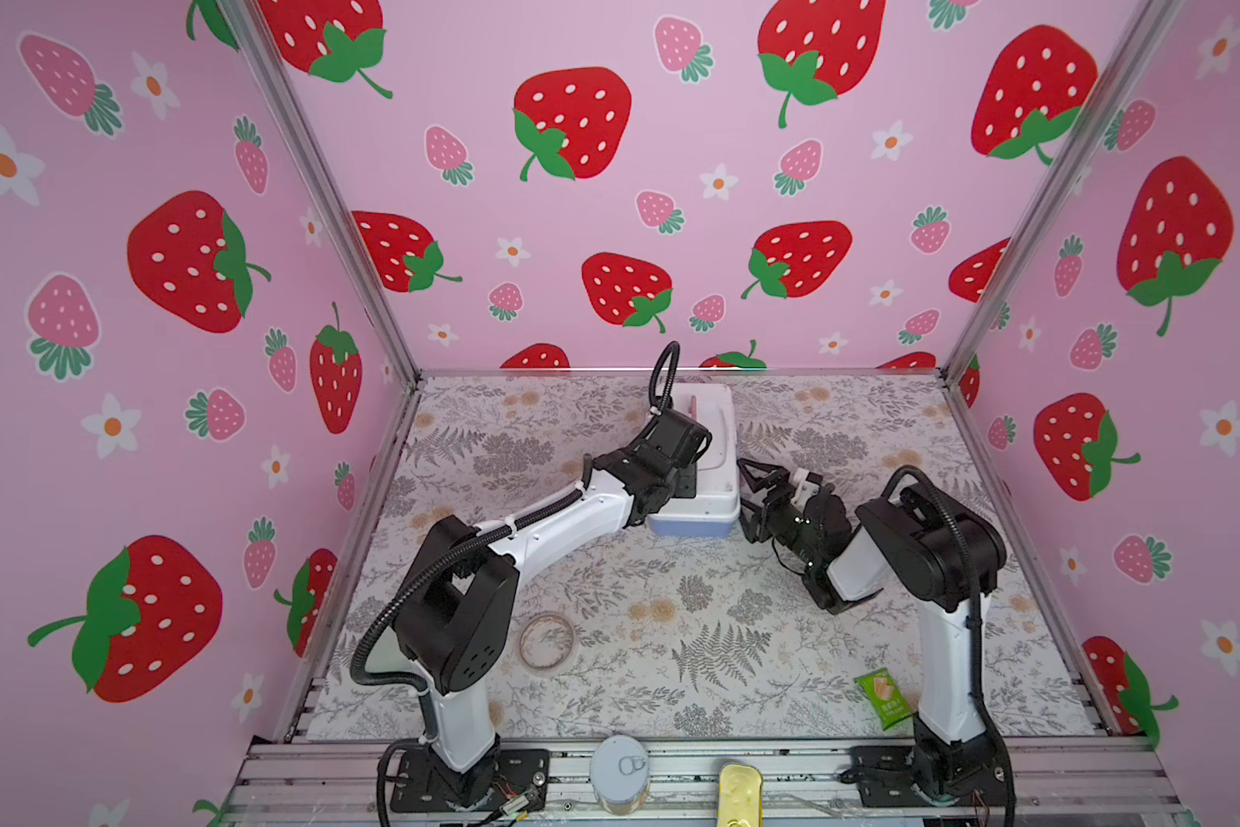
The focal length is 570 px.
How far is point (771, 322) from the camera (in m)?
1.192
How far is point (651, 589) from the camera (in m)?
0.931
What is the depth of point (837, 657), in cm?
85.9
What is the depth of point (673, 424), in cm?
69.9
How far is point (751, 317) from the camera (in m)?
1.178
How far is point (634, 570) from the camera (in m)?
0.953
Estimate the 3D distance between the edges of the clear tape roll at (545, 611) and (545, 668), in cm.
8.3
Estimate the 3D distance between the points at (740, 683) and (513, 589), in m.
0.495
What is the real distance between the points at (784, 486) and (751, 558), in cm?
14.4
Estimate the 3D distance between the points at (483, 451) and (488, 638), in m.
0.665
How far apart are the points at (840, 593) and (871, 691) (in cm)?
16.6
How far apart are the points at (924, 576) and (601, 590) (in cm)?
51.9
